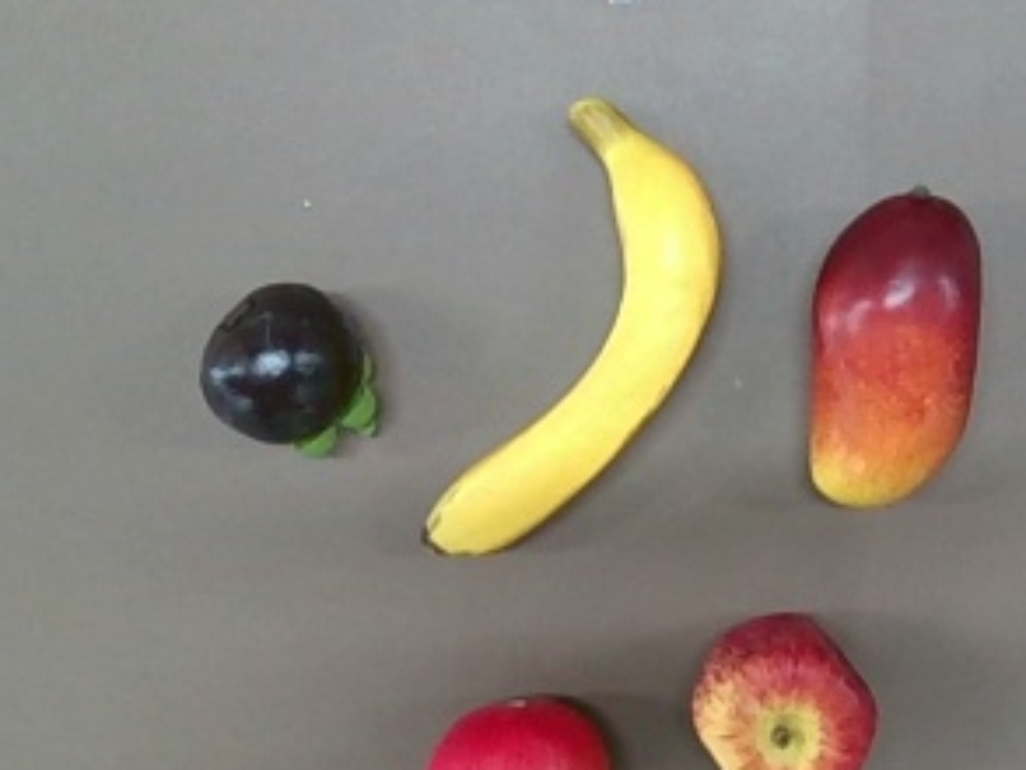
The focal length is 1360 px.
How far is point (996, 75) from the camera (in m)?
0.531
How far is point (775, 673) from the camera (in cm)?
51.1
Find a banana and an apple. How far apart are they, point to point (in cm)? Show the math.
Banana: pixel (604, 383), depth ≈ 52.3 cm
Apple: pixel (779, 708), depth ≈ 51.1 cm
Gap across the image ≈ 13.9 cm
Depth gap = 52.3 - 51.1 = 1.2 cm
Distance = sqrt(gap across the image^2 + depth gap^2) = sqrt(13.9^2 + 1.2^2) = 14.0 cm
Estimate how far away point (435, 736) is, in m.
0.581
